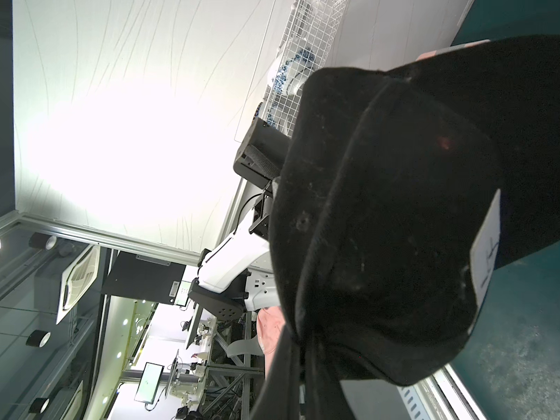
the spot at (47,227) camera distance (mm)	691
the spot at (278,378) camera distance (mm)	71
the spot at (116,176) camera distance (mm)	655
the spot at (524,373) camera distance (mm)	290
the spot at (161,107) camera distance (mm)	591
